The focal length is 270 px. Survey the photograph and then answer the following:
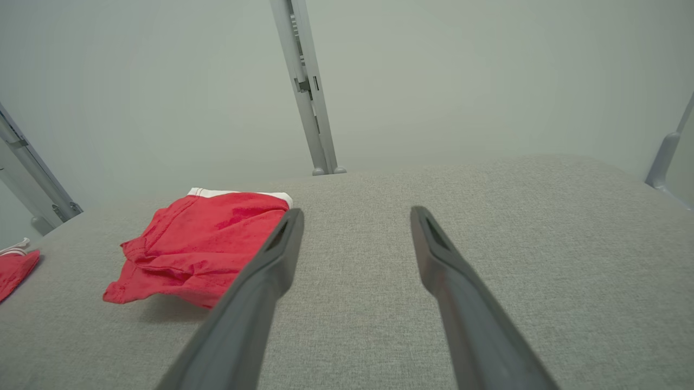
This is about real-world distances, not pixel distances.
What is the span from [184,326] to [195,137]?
0.710 metres

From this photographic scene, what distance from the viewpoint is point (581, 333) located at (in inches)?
7.70

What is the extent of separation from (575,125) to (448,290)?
0.845 m

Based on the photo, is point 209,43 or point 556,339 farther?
point 209,43

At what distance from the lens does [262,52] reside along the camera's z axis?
0.672 meters

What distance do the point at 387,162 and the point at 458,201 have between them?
43.9cm

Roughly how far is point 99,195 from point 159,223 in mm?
994

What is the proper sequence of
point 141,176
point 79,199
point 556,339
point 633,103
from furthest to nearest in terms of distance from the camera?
1. point 79,199
2. point 141,176
3. point 633,103
4. point 556,339

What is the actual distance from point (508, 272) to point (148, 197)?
2.100ft

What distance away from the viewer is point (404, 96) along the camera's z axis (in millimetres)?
680

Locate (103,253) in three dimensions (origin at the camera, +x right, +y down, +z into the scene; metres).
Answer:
(-0.363, 0.088, 0.385)

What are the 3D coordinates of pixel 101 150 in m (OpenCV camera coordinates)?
(-0.834, -0.148, 0.877)

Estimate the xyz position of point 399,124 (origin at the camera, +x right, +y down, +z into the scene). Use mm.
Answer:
(142, -187, 720)

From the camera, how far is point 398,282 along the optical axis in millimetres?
259

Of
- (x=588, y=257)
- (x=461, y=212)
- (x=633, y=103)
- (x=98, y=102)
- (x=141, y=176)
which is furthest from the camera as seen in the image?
(x=141, y=176)

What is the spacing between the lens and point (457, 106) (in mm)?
679

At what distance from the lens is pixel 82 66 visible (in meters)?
0.729

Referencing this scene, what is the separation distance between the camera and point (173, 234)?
11.34 inches

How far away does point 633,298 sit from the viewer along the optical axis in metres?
0.211

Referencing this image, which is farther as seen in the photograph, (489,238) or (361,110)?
(361,110)

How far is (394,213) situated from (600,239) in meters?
0.217

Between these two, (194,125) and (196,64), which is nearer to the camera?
(196,64)

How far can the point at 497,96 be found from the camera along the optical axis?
25.82 inches
